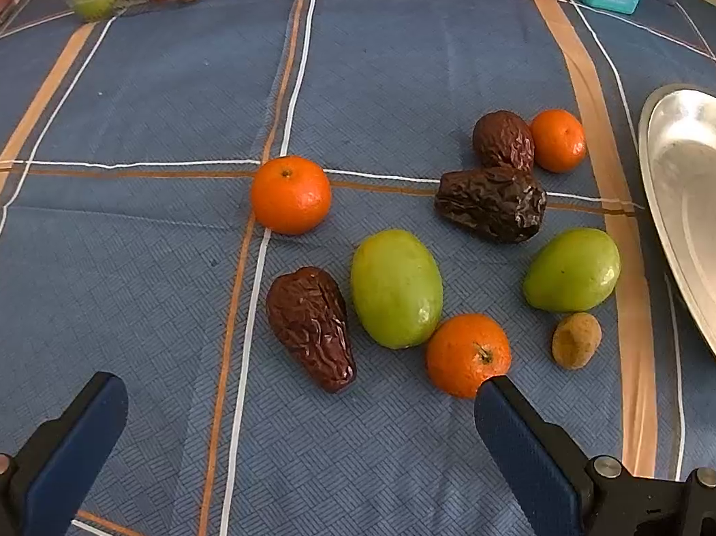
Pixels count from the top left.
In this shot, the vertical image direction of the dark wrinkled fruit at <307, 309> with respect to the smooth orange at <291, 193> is down.
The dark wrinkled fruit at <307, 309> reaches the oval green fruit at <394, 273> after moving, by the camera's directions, 0.034 metres right, 0.015 metres up and 0.004 metres back.
